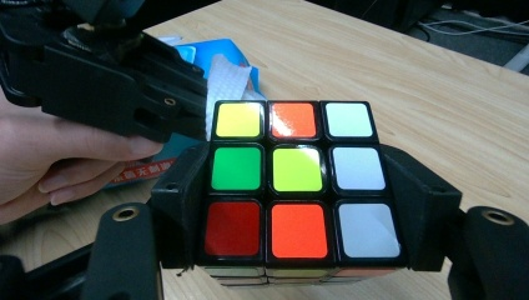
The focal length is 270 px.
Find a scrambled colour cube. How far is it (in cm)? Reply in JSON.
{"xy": [293, 181], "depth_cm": 7.4}
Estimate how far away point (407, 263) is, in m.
0.066
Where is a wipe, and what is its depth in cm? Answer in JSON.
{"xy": [227, 79], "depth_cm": 14.6}
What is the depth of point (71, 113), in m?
0.115
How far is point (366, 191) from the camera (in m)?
0.073
